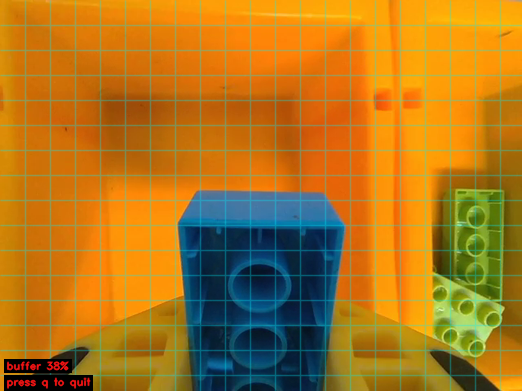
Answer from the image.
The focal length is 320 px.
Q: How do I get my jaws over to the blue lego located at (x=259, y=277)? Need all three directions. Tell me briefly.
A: Roughly 0.0 cm right, 2.4 cm up and 1.2 cm back.
